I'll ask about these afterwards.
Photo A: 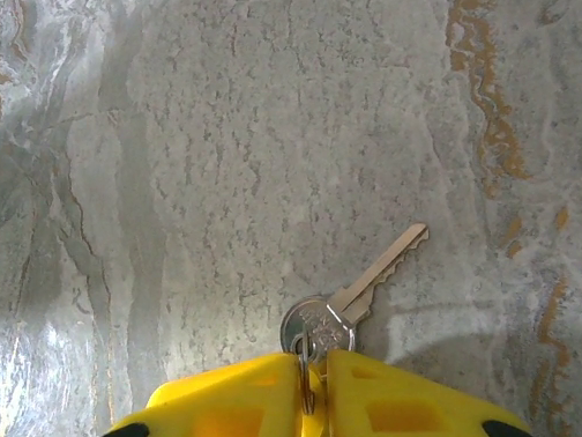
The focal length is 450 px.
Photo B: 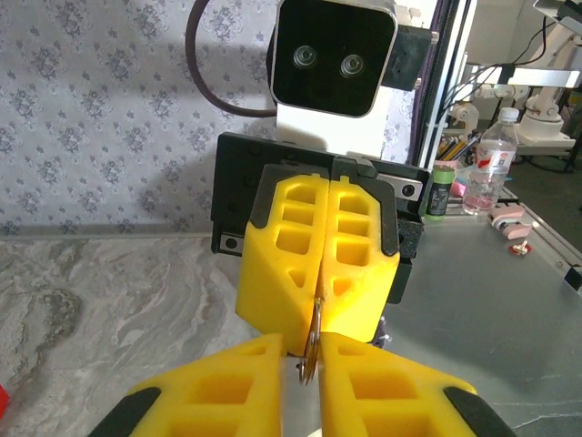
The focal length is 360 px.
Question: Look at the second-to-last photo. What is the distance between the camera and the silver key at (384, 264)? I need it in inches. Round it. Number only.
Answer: 4

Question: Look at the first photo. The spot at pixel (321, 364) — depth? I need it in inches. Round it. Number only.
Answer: 4

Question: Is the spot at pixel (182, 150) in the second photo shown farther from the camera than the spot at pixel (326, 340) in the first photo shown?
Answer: Yes.

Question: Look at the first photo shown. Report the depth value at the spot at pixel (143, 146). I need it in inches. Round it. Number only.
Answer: 5

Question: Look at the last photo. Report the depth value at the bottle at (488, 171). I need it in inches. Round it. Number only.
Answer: 29

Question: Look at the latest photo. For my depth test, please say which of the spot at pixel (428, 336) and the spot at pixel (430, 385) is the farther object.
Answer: spot at pixel (428, 336)

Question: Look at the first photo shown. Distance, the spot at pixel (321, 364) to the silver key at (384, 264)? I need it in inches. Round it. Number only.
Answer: 1

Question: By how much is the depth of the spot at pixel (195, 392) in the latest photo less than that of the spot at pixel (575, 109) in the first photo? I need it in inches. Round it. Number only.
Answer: 1

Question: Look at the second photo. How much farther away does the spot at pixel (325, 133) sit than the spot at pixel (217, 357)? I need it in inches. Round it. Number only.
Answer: 4

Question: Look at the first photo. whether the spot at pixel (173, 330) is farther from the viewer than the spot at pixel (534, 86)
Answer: Yes.

